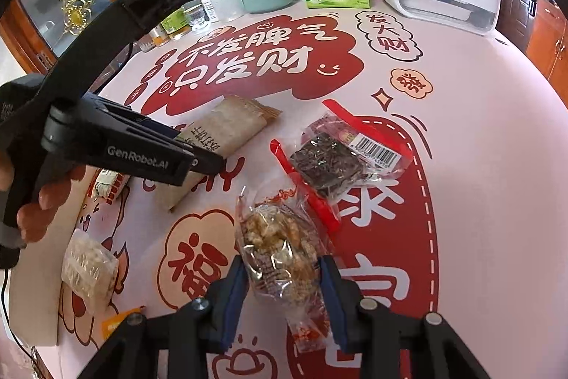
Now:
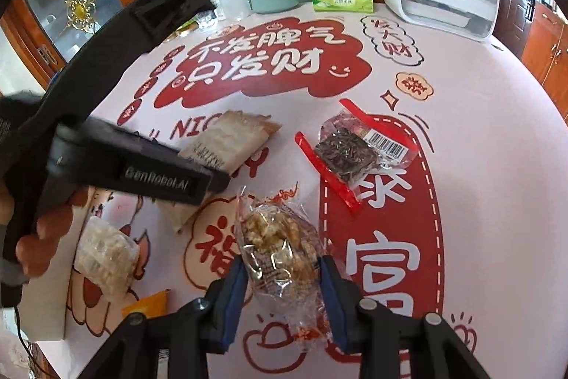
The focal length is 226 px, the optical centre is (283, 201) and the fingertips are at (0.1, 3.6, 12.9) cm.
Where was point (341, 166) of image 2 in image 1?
[318, 178]
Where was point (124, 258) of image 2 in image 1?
[103, 273]
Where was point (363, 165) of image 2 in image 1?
[345, 177]
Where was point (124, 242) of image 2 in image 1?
[103, 257]
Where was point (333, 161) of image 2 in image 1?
[309, 173]
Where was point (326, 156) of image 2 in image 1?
[301, 168]
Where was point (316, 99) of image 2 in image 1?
[300, 102]
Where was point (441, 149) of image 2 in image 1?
[439, 153]
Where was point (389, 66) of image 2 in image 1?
[384, 62]
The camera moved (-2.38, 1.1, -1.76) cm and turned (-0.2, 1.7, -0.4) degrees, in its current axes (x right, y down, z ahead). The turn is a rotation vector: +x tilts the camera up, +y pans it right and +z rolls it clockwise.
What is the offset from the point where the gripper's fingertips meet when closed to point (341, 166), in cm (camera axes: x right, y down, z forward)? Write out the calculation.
In image 1: (318, 178)
Lens distortion: small
With the camera's turn undone = (318, 178) rotated by (0.2, -1.7, 0.4) degrees = (311, 178)
Shift in x = 311 − 341 = -30 px
Pixels from centre = 311 − 283 = 28 px
Depth = (focal length × move right − pixels from centre × move ahead) / shift = (226 × (-2.38) − 28 × (-1.76)) / (-30) = (-537.88 − (-49.28)) / (-30) = -488.6 / (-30) = 16.3 cm
Right of the camera ≈ 4.3 cm
Down from the camera ≈ -2.7 cm
Offset = (right, down, depth) − fingertips = (4.3, -2.7, 16.3) − (0.1, 3.6, 12.9) = (4.2, -6.3, 3.4) cm
Between the fingers? no
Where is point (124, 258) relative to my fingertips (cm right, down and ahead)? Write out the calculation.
In image 1: (103, 273)
Lens distortion: too large to triangulate
Depth ≈ 15.6 cm
Right of the camera ≈ -13.7 cm
Down from the camera ≈ 4.9 cm
Offset = (right, down, depth) − fingertips = (-13.7, 4.9, 15.6) − (0.1, 3.6, 12.9) = (-13.8, 1.3, 2.7) cm
Between the fingers? no
